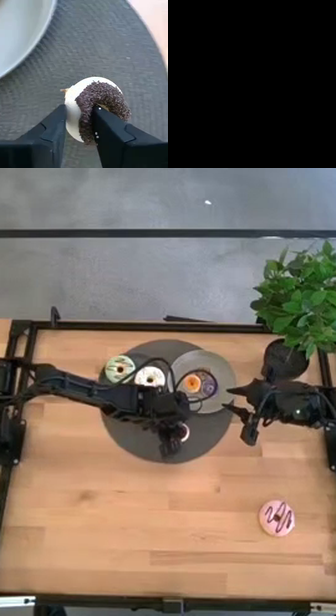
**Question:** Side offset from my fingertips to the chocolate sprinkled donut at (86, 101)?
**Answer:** 0.3 cm right or so.

